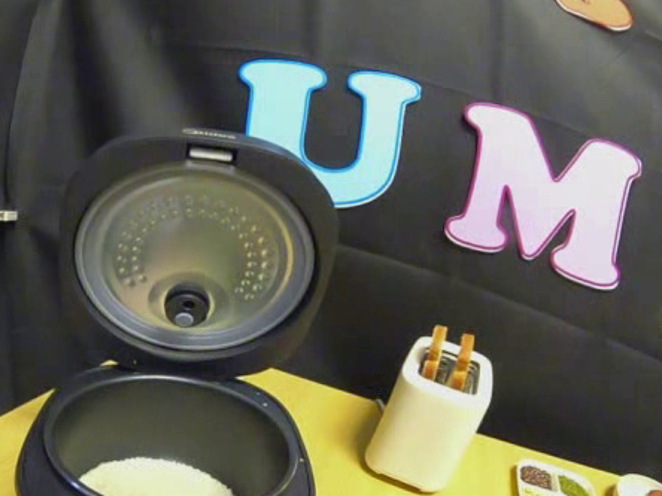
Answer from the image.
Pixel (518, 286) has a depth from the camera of 0.82 meters.
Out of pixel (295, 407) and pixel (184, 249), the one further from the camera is pixel (295, 407).
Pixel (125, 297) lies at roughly 0.40 meters from the camera.
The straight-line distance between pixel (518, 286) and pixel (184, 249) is 0.63 meters.
